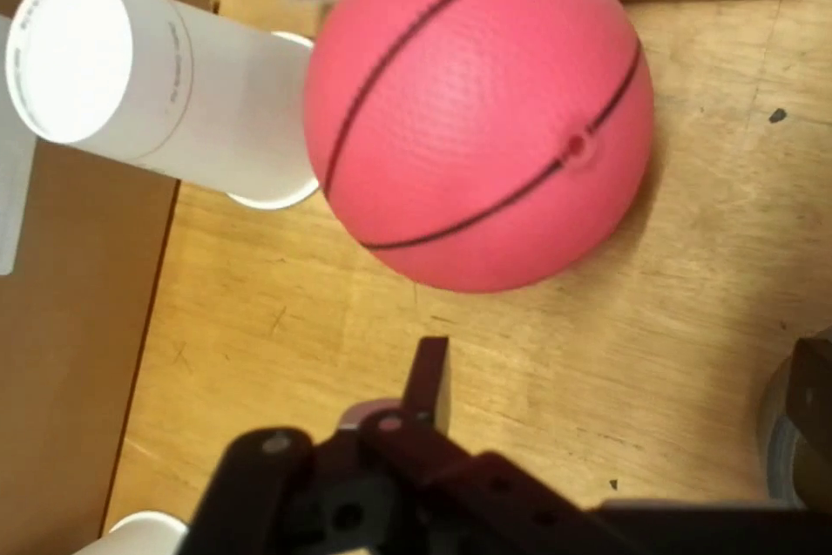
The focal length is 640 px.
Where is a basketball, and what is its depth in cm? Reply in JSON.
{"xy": [482, 92], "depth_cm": 17.2}
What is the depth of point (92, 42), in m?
0.218
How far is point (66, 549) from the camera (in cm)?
34.6
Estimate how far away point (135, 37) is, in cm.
21.4
